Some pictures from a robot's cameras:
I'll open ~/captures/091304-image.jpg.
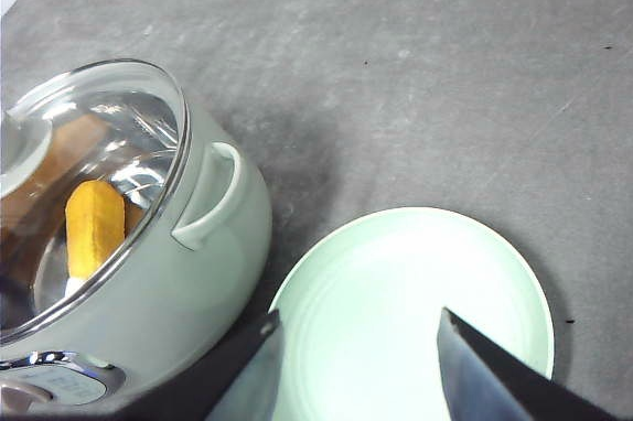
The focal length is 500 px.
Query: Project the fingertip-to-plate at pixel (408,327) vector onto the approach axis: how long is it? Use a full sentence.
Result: Moving straight along its axis, the tool tip reaches the level of the plate at pixel (408,327) after 185 mm.
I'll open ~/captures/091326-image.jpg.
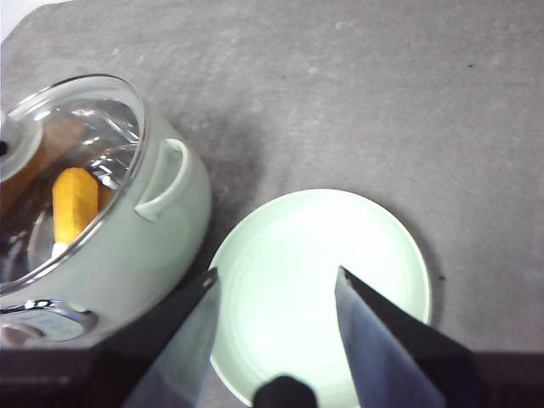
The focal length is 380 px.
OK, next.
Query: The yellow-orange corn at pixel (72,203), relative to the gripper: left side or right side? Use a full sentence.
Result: To line up with the yellow-orange corn at pixel (72,203), the gripper must shift left.
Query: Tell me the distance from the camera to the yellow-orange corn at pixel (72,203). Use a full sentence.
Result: The distance from the camera to the yellow-orange corn at pixel (72,203) is 393 mm.
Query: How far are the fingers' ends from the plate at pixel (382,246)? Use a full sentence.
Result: Right now, the plate at pixel (382,246) is 226 mm from the gripper tips.
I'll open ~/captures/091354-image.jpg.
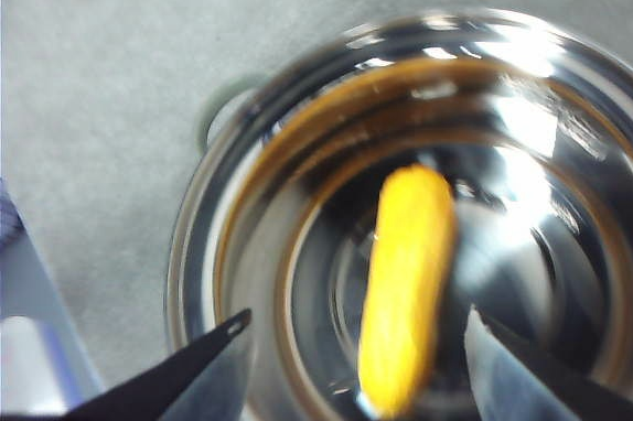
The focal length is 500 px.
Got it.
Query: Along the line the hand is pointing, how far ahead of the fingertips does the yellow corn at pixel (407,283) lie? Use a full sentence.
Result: Ignoring sideways offset, the yellow corn at pixel (407,283) is ahead of the fingertips along the approach axis by 113 mm.
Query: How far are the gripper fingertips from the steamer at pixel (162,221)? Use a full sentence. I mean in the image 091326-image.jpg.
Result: The distance from the fingertips to the steamer at pixel (162,221) is 225 mm.
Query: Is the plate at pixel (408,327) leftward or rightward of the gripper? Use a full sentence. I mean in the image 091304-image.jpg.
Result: To bring the tool in line with the plate at pixel (408,327), nudge it right.
